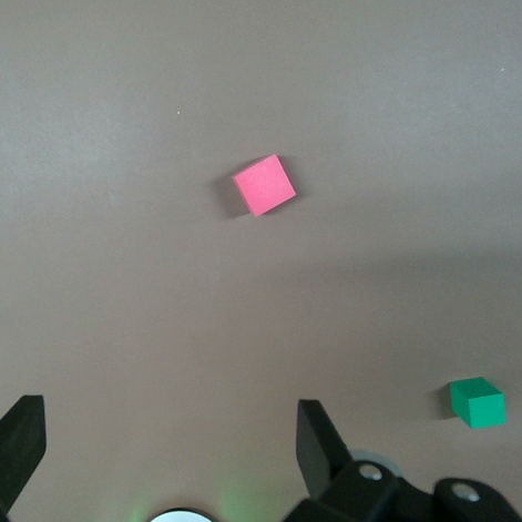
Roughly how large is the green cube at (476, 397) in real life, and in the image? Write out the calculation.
True size ≈ 7.1 cm
Endpoints: (474, 378), (481, 427)
Size in pixels = √((481 − 474)² + (427 − 378)²) = 49 px
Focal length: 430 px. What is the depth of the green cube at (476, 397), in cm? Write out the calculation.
Distance from the camera = focal length × true size / size in pixels = 430 × 7.1 / 49 = 62.3 cm
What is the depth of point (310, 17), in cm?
55.8
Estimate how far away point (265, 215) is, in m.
0.614
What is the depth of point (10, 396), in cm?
68.6
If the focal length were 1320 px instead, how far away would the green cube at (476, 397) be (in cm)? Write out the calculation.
Distance from the camera = focal length × true size / size in pixels = 1320 × 7.1 / 49 = 191.3 cm
